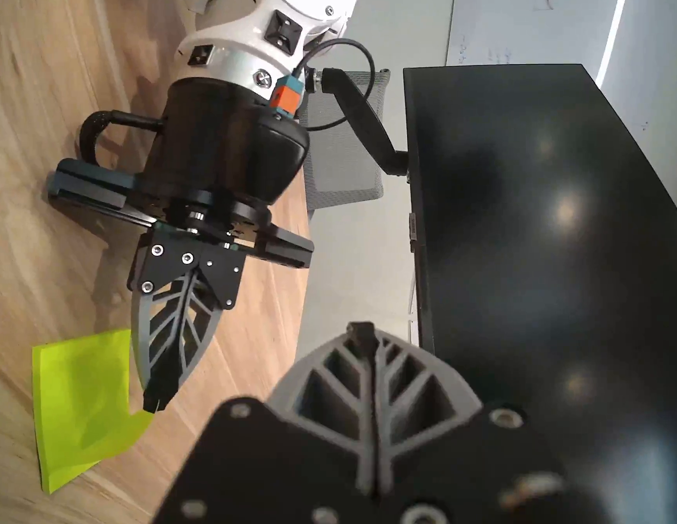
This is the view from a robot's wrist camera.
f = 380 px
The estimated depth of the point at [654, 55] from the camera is 1495 millimeters.
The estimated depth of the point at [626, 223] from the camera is 416 millimeters.
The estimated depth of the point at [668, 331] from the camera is 334 millimeters.
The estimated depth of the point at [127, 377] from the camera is 245 millimeters.
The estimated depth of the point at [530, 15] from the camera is 1495 millimeters.
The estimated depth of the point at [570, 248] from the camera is 412 millimeters.
